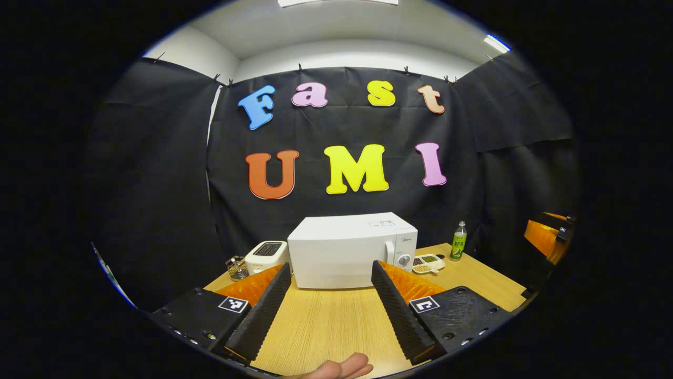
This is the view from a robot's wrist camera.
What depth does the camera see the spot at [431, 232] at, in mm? approx. 859 mm
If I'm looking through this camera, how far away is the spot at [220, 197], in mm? approx. 818 mm
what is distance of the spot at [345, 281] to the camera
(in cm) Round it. approx. 47 cm
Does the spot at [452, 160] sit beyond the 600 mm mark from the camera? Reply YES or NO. YES
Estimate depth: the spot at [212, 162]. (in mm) approx. 792 mm
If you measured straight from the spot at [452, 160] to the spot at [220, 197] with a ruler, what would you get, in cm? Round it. approx. 143 cm
